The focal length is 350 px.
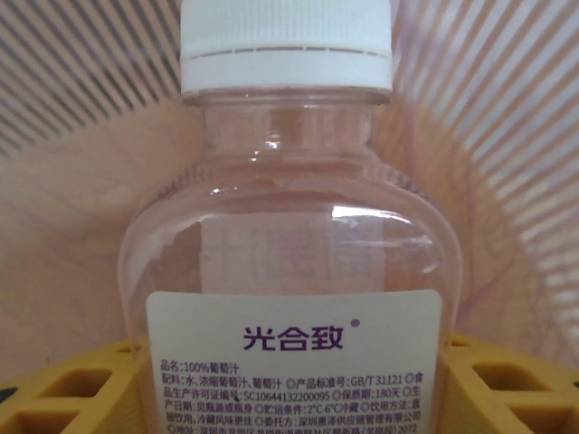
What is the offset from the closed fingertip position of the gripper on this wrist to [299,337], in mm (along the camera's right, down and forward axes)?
(1, -16, -40)

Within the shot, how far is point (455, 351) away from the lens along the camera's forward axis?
0.241ft

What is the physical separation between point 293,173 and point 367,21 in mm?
29

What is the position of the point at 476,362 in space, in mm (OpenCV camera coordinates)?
(37, 29, 68)

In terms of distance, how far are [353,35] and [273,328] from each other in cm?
5.0

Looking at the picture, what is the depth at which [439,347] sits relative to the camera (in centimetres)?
6.0

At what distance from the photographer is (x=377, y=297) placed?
0.055 metres

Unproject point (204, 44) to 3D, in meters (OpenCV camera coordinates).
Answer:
(-0.014, -0.029, 0.060)

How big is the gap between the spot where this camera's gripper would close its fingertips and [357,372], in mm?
42

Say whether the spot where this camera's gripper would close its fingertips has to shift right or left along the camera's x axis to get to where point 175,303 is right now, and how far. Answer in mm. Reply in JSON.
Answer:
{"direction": "left", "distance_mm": 18}

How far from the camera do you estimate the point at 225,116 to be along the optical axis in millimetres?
64

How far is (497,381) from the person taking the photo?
0.065m

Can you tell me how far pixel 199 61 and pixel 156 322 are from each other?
4.4 cm

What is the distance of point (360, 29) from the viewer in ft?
0.198

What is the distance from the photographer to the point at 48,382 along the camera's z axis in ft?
0.212

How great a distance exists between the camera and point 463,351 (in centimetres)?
7.4

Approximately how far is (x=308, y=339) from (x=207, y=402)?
0.019 meters

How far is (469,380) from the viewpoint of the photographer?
0.061 metres

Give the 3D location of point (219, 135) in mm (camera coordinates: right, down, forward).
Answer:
(-12, -15, 66)
